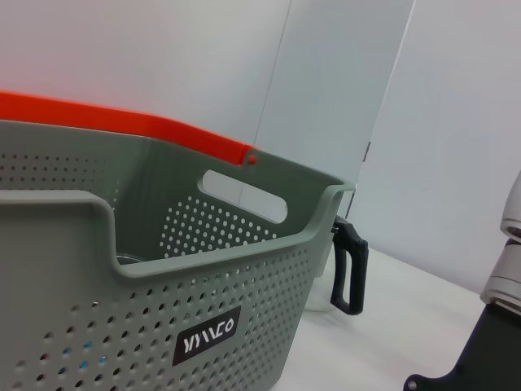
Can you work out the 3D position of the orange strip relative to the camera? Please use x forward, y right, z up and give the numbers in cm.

[42.3, -19.6, 7.7]

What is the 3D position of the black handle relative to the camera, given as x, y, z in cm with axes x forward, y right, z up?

[59.6, 11.0, -5.0]

